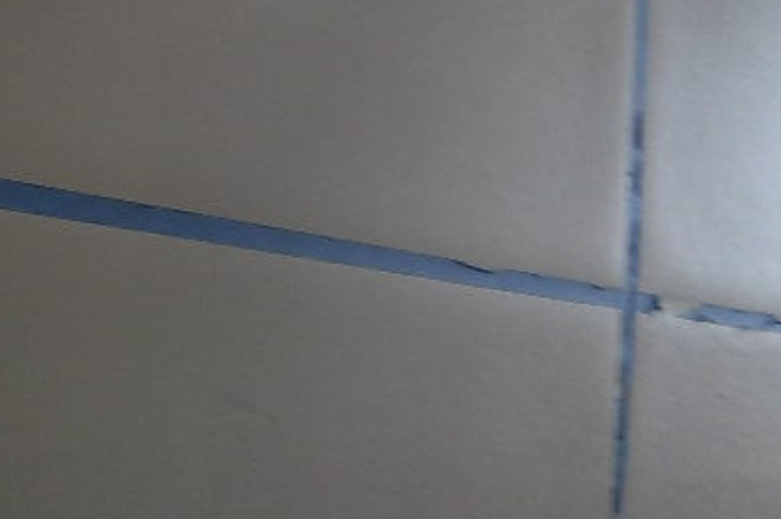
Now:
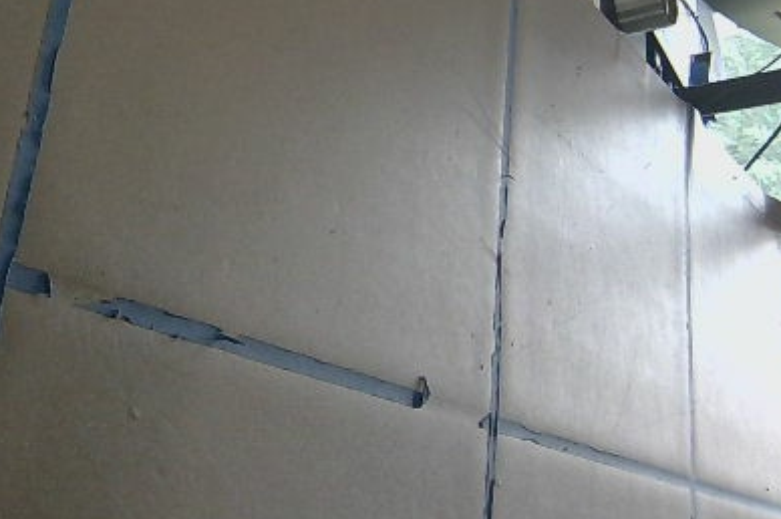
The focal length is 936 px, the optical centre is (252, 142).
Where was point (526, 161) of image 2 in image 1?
out of view
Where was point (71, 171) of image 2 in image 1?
[661, 211]
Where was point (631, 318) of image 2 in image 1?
out of view
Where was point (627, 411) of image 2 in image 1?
out of view
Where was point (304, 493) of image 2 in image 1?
out of view
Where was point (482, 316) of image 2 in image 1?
out of view
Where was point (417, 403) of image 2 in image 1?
out of view
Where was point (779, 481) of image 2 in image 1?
out of view
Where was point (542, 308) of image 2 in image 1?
out of view
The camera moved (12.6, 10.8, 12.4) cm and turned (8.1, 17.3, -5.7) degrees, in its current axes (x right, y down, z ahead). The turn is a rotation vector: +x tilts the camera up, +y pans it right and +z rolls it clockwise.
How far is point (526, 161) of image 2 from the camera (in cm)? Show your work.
Match in image 1: out of view, so can't triangulate
Estimated depth: about 71.1 cm
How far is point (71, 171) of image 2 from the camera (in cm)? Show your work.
Match in image 1: (661, 211)
Lens distortion: small
Without the rotation = (661, 211) rotated by (-8.1, -17.3, 5.7) degrees = (346, 361)
Shift in x = 346 - 71 = 275 px
Pixels from centre = 346 - 252 = 94 px
Depth = (focal length * move right - pixels from centre * move ahead) / shift = (936 * 12.6 - 94 * 12.4) / 275 = (11793.6 - 1165.6) / 275 = 10628 / 275 = 38.6 cm
